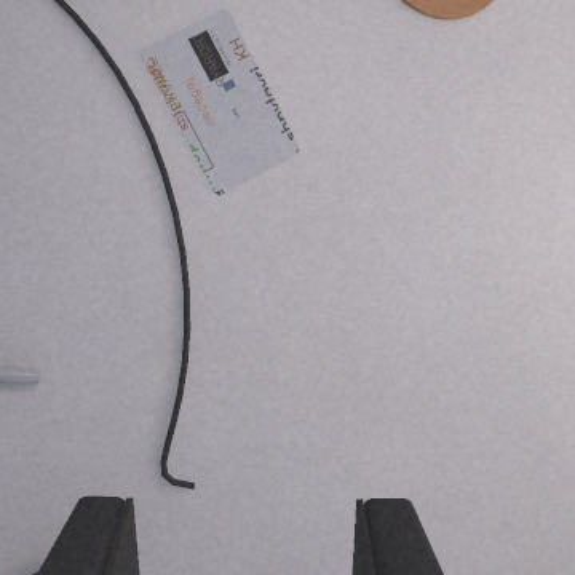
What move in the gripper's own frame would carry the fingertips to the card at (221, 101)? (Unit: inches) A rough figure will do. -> The card at (221, 101) is 1 inch left, 1 inch up and 12 inches forward.
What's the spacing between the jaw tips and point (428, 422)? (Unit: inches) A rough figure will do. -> approx 13 inches
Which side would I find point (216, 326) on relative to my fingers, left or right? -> For point (216, 326), it's left.
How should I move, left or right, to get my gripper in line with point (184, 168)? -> Left, as far as I can tell.
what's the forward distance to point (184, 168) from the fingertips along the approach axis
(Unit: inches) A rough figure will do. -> Estimated 11 inches.
